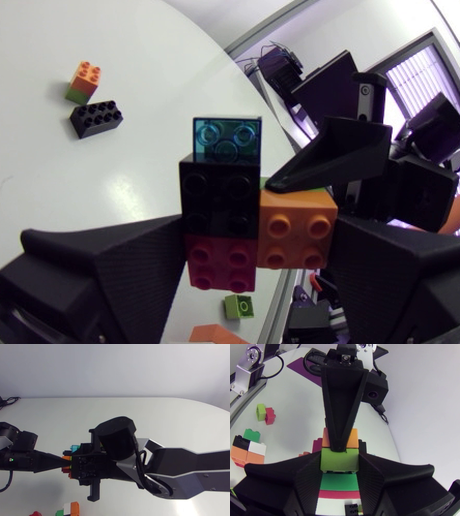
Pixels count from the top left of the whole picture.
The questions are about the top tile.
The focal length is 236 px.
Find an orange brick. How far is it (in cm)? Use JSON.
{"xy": [297, 228], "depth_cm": 9.6}
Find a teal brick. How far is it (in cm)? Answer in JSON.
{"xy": [227, 145], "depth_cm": 10.0}
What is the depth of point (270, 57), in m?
1.487
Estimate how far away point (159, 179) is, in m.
0.286
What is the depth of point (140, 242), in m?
0.065
